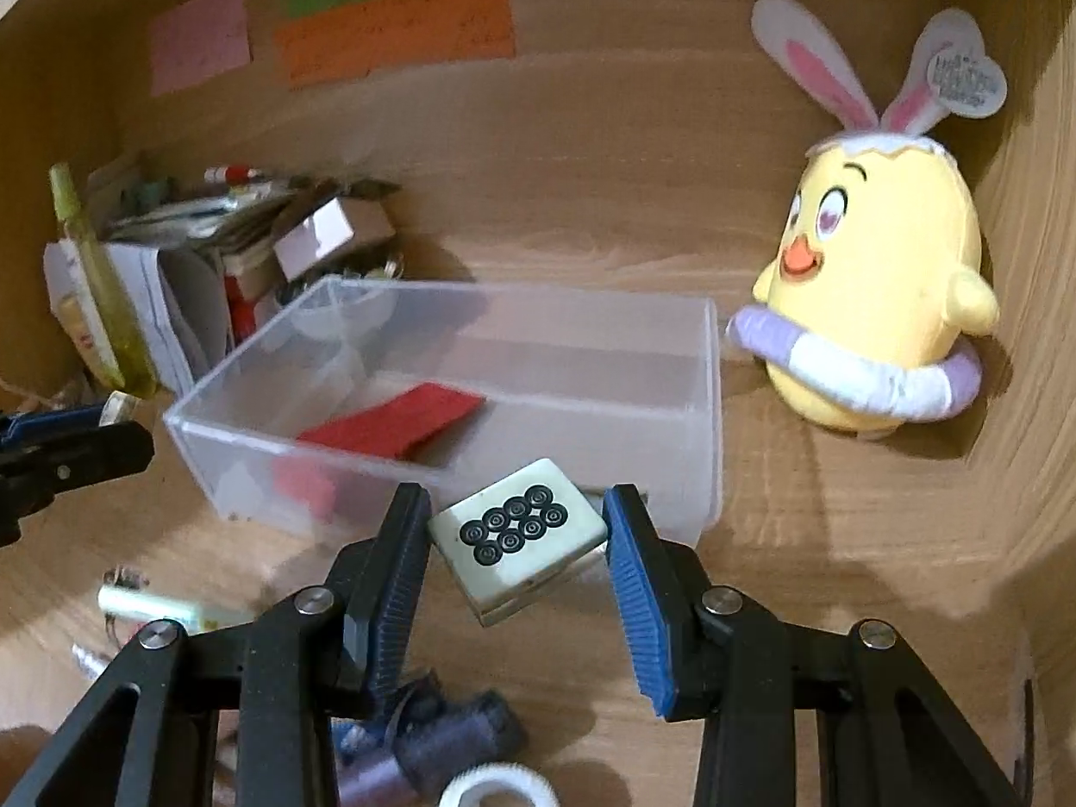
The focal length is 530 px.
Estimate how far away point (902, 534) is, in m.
0.216
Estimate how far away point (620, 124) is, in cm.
34.8
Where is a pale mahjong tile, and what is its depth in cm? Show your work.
Pixel: (518, 552)
Endpoints: (454, 575), (587, 499)
Size in pixels = sqrt((587 - 454)^2 + (575 - 499)^2) = 153 px
Physical size ≈ 3.4 cm
Distance = focal length * physical size / size in pixels = 530 * 3.4 / 153 = 11.8 cm
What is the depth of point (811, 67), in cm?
25.9
